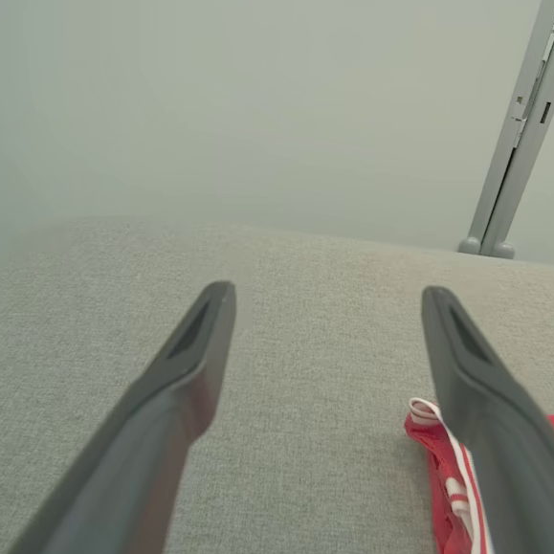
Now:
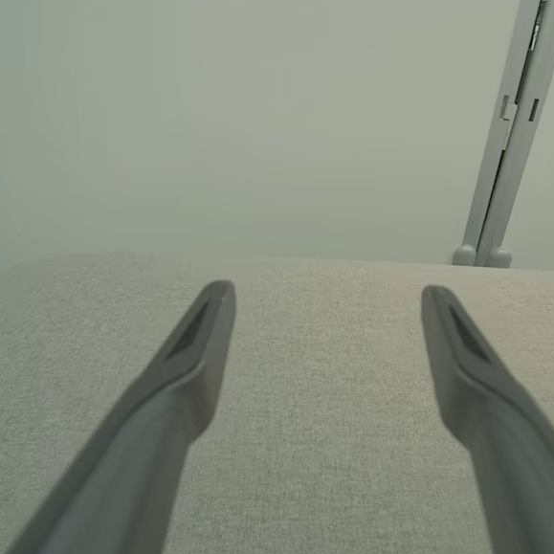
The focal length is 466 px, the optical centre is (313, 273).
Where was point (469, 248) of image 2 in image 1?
[474, 240]
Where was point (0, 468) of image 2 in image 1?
[54, 377]
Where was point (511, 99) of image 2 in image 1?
[524, 100]
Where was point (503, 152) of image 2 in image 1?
[514, 150]
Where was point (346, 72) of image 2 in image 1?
[370, 64]
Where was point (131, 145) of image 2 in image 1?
[164, 120]
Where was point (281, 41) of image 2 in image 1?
[311, 31]
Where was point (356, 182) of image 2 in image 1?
[371, 169]
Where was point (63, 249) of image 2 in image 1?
[94, 213]
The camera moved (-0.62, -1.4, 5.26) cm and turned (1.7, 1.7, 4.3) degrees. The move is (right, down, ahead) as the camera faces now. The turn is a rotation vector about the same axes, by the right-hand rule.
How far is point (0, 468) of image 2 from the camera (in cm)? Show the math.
Match in image 1: (54, 377)
Lens distortion: too large to triangulate
Depth by eye ≈ 24.1 cm
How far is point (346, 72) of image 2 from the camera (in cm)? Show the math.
Match in image 1: (370, 64)
Lens distortion: small
Corrected for the turn = (370, 64) rotated by (-1.7, -1.7, -4.3) degrees = (340, 78)
Disparity in x = 340 − 346 = -6 px, too small to triangulate
Depth by eye ≈ 71.1 cm
